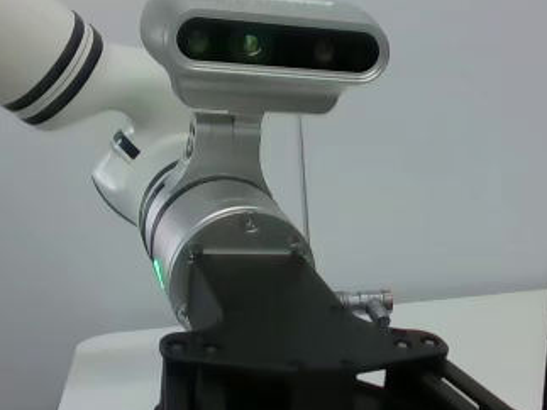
the point at 9,80 depth - 50.4 centimeters.
distance from the point at 22,216 to the point at 34,72 - 34.6 centimeters.
camera distance difference the point at 439,12 vs the point at 34,72 - 33.5 centimeters.
the point at 61,136 z distance from camera - 82.5 centimeters.
the point at 110,378 camera distance - 72.9 centimeters.
the point at 22,216 camera depth - 83.3 centimeters.
